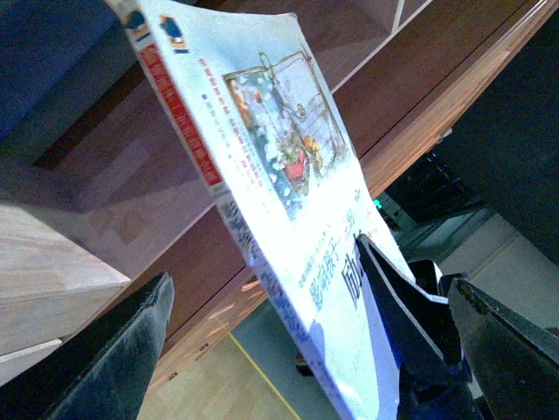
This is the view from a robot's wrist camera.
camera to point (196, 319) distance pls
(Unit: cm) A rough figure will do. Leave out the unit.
78
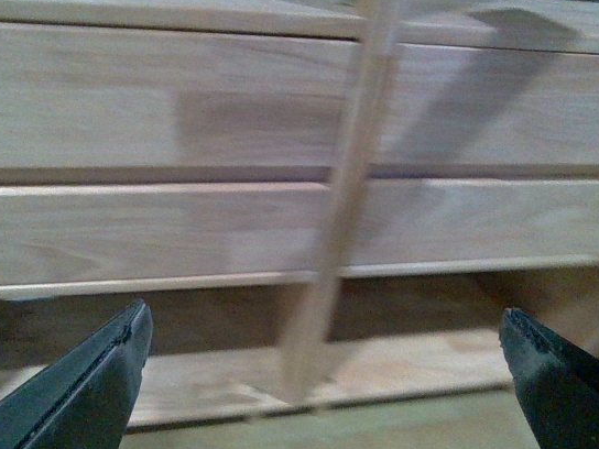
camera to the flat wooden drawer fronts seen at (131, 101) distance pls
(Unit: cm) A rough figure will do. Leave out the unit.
38
